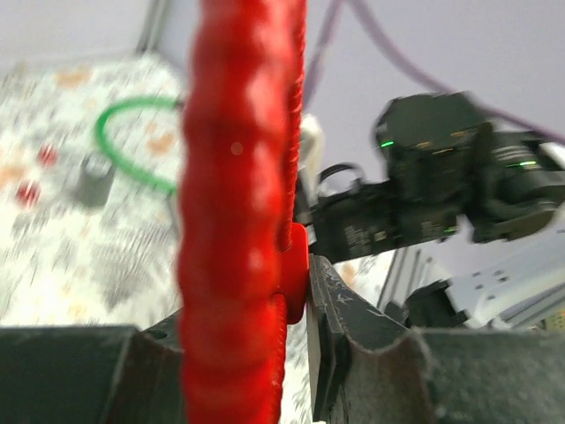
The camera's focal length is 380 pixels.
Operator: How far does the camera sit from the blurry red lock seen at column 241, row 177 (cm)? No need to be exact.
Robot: 5 centimeters
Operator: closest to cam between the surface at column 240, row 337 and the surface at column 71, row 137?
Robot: The surface at column 240, row 337
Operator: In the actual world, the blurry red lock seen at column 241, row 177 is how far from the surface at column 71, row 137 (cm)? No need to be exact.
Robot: 64 centimeters
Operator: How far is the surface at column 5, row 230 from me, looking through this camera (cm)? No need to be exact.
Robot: 44 centimeters
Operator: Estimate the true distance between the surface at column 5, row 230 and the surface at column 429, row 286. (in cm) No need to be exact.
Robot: 54 centimeters
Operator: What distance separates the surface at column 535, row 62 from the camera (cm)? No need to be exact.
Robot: 61 centimeters
